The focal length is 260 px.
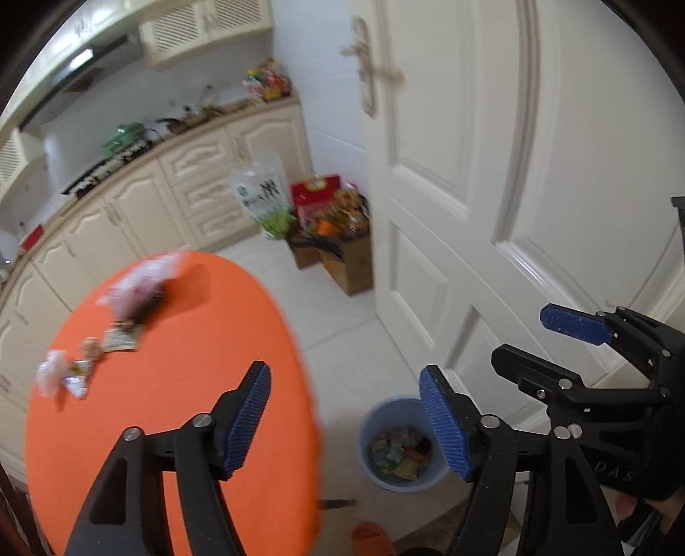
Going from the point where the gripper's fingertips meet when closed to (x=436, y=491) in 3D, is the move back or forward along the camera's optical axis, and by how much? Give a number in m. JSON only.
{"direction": "forward", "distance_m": 0.508}

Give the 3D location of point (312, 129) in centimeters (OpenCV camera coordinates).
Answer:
(-14.8, -82.9, 121.9)

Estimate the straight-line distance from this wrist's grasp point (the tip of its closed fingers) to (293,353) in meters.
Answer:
0.103

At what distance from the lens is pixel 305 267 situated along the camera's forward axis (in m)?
1.391

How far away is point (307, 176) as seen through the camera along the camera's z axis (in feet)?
4.785

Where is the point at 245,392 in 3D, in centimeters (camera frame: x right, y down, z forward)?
(-3.6, 3.8, 9.2)

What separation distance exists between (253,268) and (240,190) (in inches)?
17.62

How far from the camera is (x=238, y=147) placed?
1.221m

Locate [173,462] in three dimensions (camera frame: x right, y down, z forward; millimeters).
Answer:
(-54, 55, 61)

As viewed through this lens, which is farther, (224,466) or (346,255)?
(346,255)

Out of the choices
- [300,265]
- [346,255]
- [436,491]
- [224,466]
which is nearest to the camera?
[224,466]

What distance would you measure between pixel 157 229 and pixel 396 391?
5.005 ft

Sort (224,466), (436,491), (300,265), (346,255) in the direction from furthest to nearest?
(300,265) → (346,255) → (436,491) → (224,466)

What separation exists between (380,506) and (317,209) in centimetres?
119.6

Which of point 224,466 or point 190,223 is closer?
point 224,466

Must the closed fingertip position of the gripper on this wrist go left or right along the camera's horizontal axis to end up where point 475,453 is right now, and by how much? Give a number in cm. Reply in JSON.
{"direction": "right", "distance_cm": 4.1}

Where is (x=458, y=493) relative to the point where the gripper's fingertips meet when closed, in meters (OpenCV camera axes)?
(0.359, 0.587, 0.478)

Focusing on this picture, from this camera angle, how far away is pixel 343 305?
1.211 m

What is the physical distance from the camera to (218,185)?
4.327 ft

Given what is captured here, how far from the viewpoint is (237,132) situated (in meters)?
1.167

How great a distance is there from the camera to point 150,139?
3.871 ft

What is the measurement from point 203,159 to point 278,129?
0.432 meters

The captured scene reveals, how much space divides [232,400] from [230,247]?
1.676 meters

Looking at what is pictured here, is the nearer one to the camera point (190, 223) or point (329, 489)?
point (329, 489)

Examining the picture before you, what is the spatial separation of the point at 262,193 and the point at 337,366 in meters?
0.971

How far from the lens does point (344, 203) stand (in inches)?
43.04

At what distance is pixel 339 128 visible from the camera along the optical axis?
0.989m
